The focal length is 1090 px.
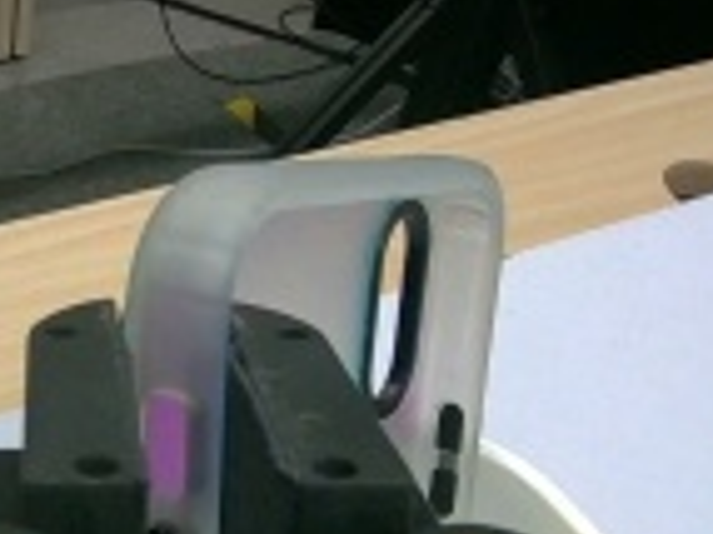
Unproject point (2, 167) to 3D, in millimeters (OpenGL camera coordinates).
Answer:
(-496, 144, -1476)

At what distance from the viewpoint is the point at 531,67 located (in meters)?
1.55

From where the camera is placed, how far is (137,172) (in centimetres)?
154.5

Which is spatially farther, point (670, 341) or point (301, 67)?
point (301, 67)

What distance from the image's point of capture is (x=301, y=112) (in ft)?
5.76

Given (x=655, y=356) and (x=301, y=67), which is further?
(x=301, y=67)

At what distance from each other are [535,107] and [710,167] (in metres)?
0.07

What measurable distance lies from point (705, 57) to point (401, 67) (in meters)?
0.36

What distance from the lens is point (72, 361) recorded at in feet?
0.33

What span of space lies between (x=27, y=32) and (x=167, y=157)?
339 millimetres

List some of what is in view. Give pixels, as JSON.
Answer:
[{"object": "phone case", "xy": [316, 306]}]

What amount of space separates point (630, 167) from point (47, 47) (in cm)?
143.8

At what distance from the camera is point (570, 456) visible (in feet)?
1.03

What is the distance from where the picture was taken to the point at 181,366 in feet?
0.35

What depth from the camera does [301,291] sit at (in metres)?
0.15

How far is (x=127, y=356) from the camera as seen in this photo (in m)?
0.10

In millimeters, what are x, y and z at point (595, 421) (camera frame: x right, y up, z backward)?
(64, -44, -329)
